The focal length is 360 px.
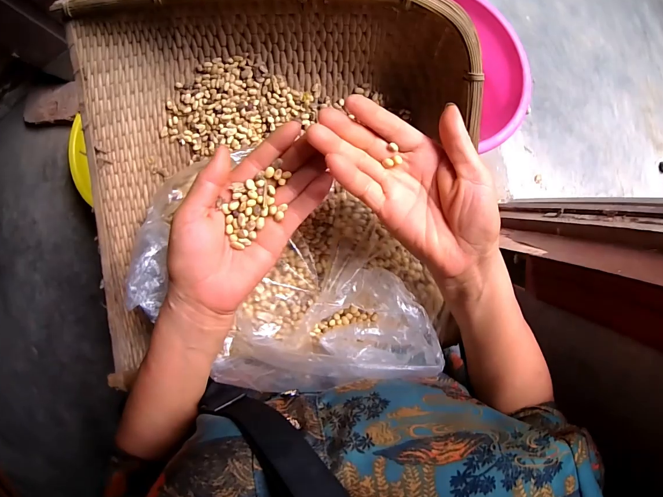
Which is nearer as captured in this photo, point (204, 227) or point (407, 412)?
point (407, 412)

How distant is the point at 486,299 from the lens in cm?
26.6

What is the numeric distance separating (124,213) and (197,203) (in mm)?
176

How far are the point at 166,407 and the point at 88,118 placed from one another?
30.4 centimetres

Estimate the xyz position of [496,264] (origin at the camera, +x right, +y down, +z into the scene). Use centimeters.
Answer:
(13.1, 1.2, 26.3)

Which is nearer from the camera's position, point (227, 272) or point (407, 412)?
point (407, 412)

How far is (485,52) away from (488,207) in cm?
53.2

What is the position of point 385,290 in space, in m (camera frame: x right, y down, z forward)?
(0.045, 0.035, 0.293)

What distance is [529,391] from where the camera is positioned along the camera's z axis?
0.936ft

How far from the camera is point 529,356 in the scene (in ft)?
0.928

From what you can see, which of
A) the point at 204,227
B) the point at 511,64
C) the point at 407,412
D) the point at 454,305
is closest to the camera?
the point at 407,412

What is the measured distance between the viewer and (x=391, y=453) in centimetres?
18.6

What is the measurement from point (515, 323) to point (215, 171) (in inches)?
10.72

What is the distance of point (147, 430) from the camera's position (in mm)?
254

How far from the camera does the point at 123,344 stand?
0.365 meters

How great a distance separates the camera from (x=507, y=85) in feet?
1.870

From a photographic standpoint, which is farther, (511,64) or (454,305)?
(511,64)

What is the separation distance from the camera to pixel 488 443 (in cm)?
17.8

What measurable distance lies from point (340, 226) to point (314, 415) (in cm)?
17.5

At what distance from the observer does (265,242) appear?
0.859 feet

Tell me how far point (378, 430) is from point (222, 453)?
0.099 metres

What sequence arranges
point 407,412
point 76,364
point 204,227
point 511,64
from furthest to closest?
point 76,364 > point 511,64 > point 204,227 > point 407,412

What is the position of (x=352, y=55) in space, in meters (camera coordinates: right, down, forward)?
(0.021, -0.195, 0.324)
